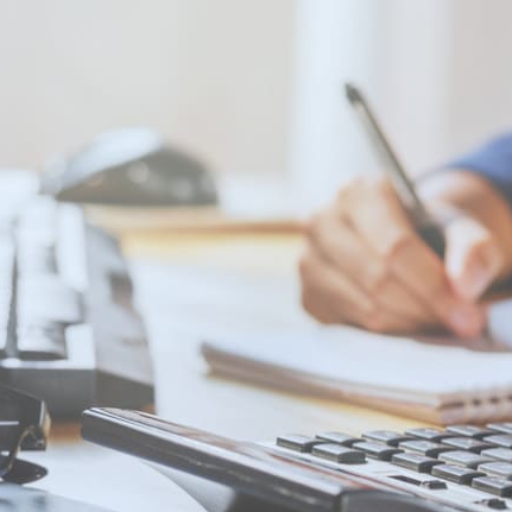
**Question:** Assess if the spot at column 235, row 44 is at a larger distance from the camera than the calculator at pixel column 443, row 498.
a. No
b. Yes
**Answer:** b

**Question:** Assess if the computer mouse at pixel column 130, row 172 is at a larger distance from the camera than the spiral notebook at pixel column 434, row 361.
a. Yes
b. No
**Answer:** a

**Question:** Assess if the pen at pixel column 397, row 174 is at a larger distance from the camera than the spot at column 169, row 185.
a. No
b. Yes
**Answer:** a

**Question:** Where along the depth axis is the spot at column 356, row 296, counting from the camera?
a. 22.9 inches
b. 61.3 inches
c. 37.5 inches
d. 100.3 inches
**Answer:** c

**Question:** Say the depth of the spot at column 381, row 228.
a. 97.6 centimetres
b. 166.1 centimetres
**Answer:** a

